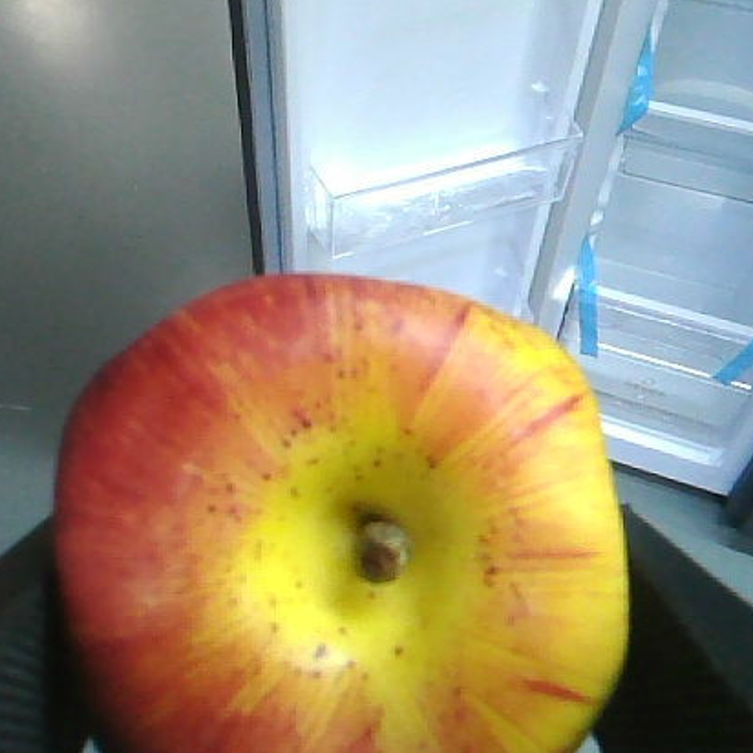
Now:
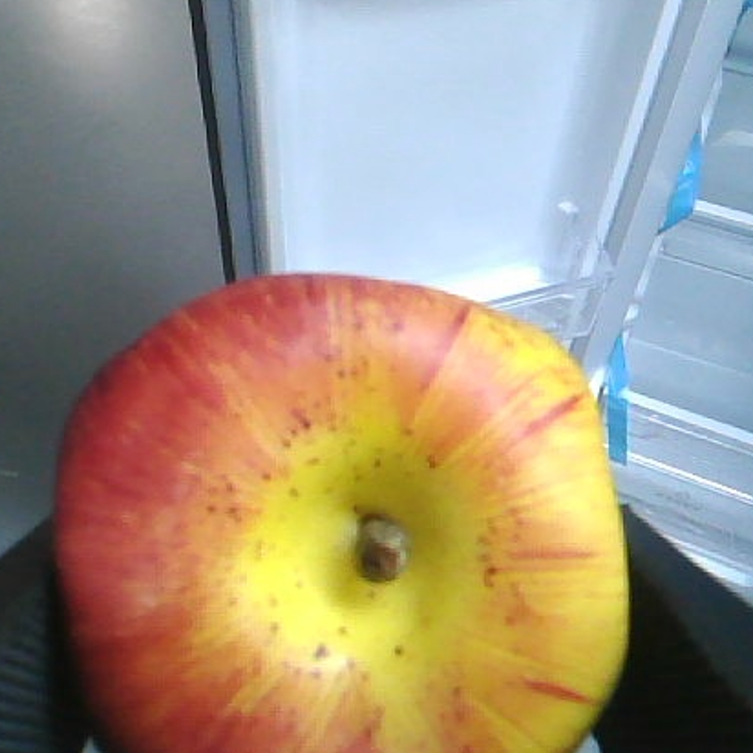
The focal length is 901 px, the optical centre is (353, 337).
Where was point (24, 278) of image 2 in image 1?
[24, 228]
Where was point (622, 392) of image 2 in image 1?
[590, 286]
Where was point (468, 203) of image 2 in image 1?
[453, 83]
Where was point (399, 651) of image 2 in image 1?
moved
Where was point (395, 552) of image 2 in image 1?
moved
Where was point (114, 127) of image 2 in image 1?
[99, 88]
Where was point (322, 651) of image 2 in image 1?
moved
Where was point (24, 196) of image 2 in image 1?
[18, 154]
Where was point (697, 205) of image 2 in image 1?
[651, 105]
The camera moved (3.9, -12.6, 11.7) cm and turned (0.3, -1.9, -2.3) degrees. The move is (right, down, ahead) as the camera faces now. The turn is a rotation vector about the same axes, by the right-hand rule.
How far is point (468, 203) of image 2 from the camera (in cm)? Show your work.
In image 1: (453, 83)
Lens distortion: small
With the camera's turn undone = (453, 83) rotated by (-0.3, 1.9, 2.3) degrees = (493, 92)
Shift in y = 92 - 203 = -111 px
Pixels from centre = 92 - 337 = -245 px
Depth = (focal length * move down - pixels from centre * move ahead) / shift = (901 * (-12.6) - (-245) * 11.7) / (-111) = (-11352.6 - (-2866.5)) / (-111) = -8486.1 / (-111) = 76.5 cm
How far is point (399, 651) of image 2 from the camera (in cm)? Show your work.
In image 1: it moved, so can't triangulate
Depth: about 9.4 cm
